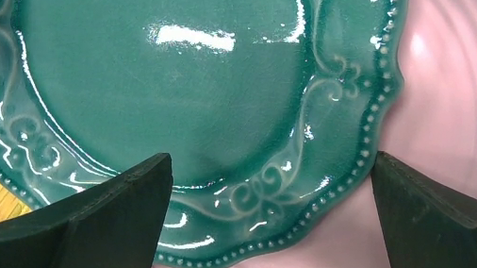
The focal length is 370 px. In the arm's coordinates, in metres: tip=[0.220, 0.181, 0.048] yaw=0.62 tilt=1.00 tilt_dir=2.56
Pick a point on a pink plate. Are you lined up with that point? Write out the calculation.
Pink plate: at (476, 120)
Going straight down, the gripper lands at: (282, 160)
Gap right in the picture ≈ 0.072 m
Gap up in the picture ≈ 0.017 m
Picture right, in the arm's axes = (cos(yaw), sin(yaw)) = (cos(0.62), sin(0.62)) = (0.814, 0.581)
Picture up, in the arm's axes = (-sin(yaw), cos(yaw)) = (-0.581, 0.814)
Move = gap right × picture right + gap up × picture up = 0.072 × (0.814, 0.581) + 0.017 × (-0.581, 0.814) = (0.049, 0.056) m
Goal = tip + move = (0.220, 0.181) + (0.049, 0.056) = (0.269, 0.237) m
Distance to move = √(0.049² + 0.056²) = 0.074 m
Lined up (within 0.02 m)? 0.074 ≥ 0.02, so no
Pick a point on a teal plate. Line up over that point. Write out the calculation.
Teal plate: at (214, 25)
Going straight down, the gripper lands at: (282, 160)
Gap right in the picture ≈ -0.029 m
Gap up in the picture ≈ 0.059 m
Picture right, in the arm's axes = (cos(yaw), sin(yaw)) = (cos(0.62), sin(0.62)) = (0.814, 0.581)
Picture up, in the arm's axes = (-sin(yaw), cos(yaw)) = (-0.581, 0.814)
Move = gap right × picture right + gap up × picture up = -0.029 × (0.814, 0.581) + 0.059 × (-0.581, 0.814) = (-0.058, 0.031) m
Goal = tip + move = (0.220, 0.181) + (-0.058, 0.031) = (0.162, 0.212) m
Distance to move = √((-0.058)² + 0.031²) = 0.066 m
Already lined up (within 0.02 m)? 0.066 ≥ 0.02, so no
